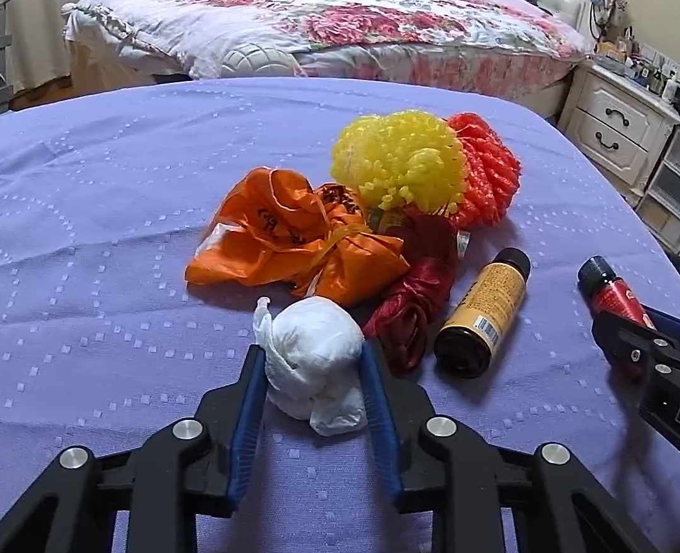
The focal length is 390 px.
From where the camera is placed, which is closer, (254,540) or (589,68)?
(254,540)

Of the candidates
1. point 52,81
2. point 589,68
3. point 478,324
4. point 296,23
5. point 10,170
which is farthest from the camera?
point 52,81

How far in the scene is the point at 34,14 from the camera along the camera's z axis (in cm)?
136.3

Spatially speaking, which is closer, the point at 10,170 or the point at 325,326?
the point at 325,326

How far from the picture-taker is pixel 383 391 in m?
0.092

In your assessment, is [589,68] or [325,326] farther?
[589,68]

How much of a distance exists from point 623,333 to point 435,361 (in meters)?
0.092

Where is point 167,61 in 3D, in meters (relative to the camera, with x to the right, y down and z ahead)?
(-0.261, -0.330, 0.482)

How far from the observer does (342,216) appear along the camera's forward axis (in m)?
0.147

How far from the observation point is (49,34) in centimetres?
154.6

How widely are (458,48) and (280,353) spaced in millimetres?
819

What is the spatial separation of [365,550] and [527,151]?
303 mm

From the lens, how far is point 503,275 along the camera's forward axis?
154 millimetres

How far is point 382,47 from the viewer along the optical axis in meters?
0.555

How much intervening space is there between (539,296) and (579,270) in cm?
4.4

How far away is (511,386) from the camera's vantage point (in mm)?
142

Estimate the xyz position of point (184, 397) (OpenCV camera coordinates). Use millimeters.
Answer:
(-55, 44, 125)

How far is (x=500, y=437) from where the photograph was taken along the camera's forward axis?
0.416 ft

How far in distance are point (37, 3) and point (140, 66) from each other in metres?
2.076

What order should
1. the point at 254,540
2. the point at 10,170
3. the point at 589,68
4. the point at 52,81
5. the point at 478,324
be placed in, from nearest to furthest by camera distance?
the point at 254,540 → the point at 478,324 → the point at 10,170 → the point at 589,68 → the point at 52,81

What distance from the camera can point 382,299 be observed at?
0.147 m

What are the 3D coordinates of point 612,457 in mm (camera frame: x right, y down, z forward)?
(117, 77, 120)
